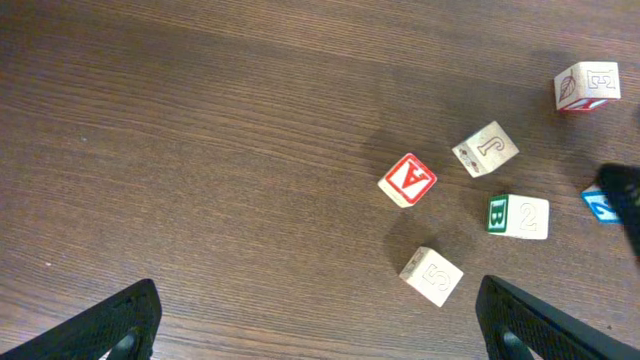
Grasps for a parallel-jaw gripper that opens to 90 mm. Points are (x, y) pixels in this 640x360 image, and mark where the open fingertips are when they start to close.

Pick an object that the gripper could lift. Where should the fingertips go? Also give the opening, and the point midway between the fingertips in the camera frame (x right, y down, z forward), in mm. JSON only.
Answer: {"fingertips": [[379, 161], [425, 205]], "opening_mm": 52, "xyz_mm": [67, 2, 268]}

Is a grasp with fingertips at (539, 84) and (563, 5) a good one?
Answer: No

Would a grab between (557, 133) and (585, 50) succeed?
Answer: Yes

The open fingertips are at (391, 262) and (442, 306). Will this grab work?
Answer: Yes

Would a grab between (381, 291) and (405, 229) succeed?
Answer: No

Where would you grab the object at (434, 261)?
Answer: [[397, 252], [452, 293]]

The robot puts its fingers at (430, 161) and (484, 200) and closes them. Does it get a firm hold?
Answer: No

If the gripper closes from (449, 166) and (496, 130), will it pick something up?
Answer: Yes

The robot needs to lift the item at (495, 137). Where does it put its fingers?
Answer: [[444, 179], [511, 131]]

